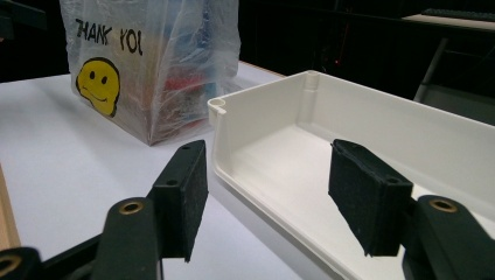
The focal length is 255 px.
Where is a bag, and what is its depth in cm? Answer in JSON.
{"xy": [151, 65], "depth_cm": 29.4}
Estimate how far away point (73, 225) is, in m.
0.227
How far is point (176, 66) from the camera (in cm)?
28.8
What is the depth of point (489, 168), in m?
0.255
